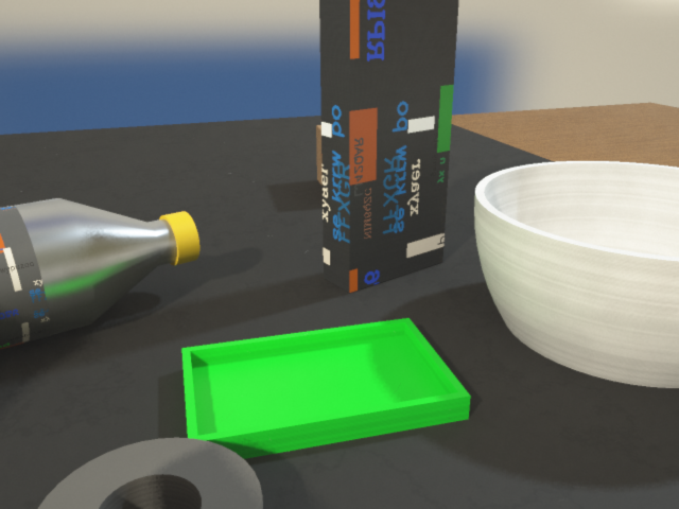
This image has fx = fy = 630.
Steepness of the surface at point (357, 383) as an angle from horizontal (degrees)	0 deg
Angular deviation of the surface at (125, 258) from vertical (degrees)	10 deg
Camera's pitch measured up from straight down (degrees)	68 deg
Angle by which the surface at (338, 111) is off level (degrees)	90 deg
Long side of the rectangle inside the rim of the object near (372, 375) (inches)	4 inches
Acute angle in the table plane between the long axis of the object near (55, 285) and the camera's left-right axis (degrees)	36 deg
